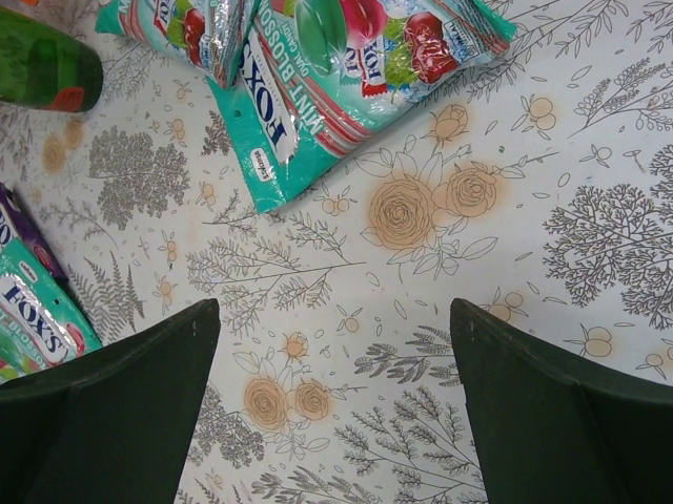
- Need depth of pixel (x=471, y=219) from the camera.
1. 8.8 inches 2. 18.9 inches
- 1
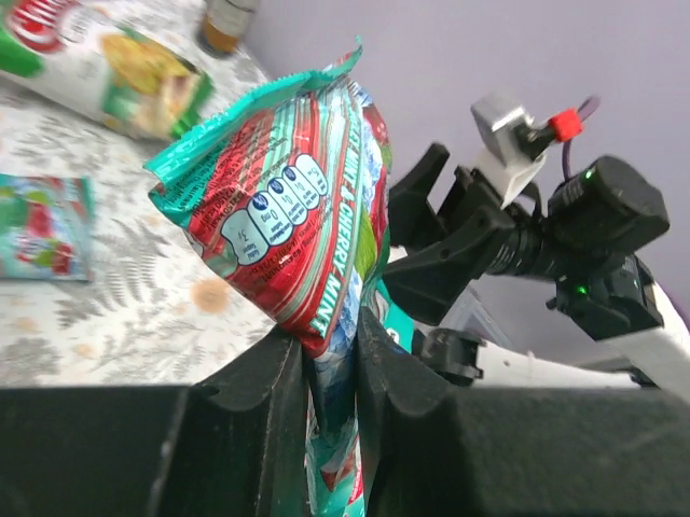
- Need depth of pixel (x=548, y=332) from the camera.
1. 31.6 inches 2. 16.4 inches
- 1
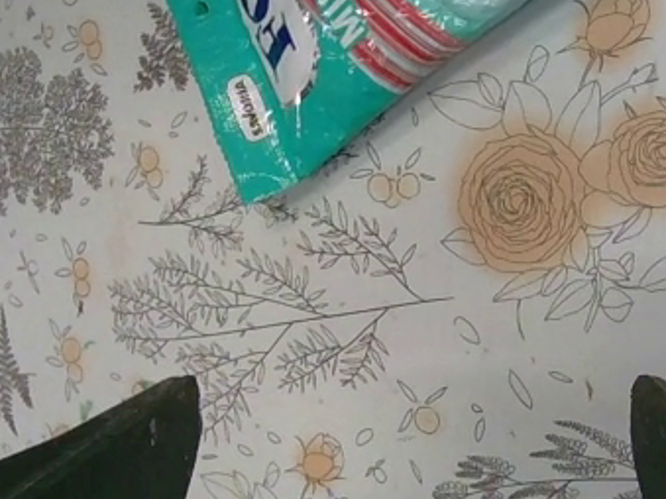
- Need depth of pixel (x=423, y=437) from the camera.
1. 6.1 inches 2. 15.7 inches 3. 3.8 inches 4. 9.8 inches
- 4
